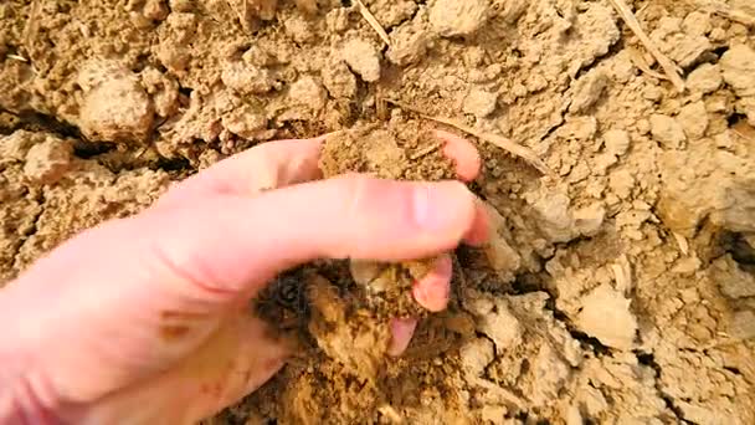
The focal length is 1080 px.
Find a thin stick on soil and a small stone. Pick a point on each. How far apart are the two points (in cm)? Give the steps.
Thin stick on soil: pixel (486, 138), depth ≈ 33.8 cm
Small stone: pixel (114, 105), depth ≈ 32.8 cm
Difference in the image plane ≈ 11.4 cm
Depth difference = 33.8 - 32.8 = 1.0 cm
Total distance = sqrt(difference in the image plane^2 + depth difference^2) = sqrt(11.4^2 + 1.0^2) = 11.4 cm
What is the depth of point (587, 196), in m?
0.346
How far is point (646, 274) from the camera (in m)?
0.349
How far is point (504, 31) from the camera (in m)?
0.342
